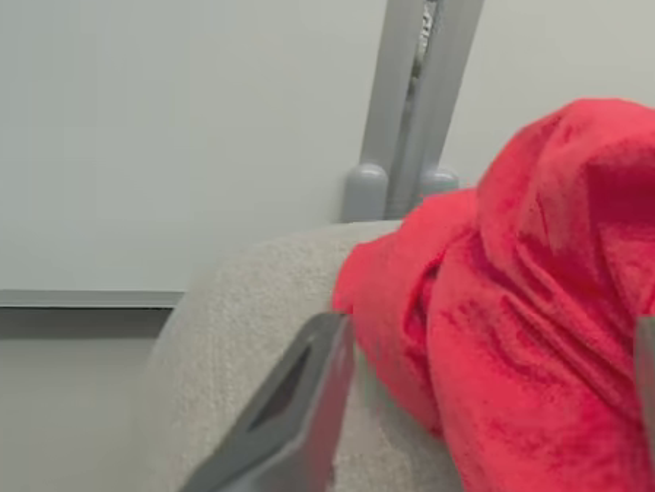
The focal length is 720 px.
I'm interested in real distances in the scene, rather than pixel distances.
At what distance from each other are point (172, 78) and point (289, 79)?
9.0 centimetres

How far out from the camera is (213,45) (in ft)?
1.94

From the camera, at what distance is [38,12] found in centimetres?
56.3

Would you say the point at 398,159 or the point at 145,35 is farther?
the point at 398,159

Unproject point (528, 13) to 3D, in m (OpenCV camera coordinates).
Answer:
(0.171, -0.198, 0.596)

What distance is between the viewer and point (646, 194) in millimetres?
179

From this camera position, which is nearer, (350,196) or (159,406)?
(159,406)

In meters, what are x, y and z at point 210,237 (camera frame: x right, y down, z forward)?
(-0.104, -0.007, 0.698)

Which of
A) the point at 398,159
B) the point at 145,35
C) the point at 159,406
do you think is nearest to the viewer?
the point at 159,406

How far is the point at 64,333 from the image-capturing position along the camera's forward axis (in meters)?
0.78

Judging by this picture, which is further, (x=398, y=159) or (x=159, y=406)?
(x=398, y=159)

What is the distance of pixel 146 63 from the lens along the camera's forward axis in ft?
1.95

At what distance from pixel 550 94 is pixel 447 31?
11.9cm

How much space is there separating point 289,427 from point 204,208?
601 millimetres

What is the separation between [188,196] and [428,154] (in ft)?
0.71

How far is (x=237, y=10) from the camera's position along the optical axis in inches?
22.68

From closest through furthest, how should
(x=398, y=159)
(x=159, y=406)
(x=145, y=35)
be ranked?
(x=159, y=406), (x=145, y=35), (x=398, y=159)

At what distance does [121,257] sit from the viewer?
0.70 m

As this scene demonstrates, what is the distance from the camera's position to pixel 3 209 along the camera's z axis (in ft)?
2.15

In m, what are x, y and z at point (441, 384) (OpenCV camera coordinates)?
(0.034, 0.042, 0.212)

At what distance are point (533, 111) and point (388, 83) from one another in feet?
0.46

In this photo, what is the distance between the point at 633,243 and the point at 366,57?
45.8cm

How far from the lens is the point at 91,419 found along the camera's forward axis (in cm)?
69.4
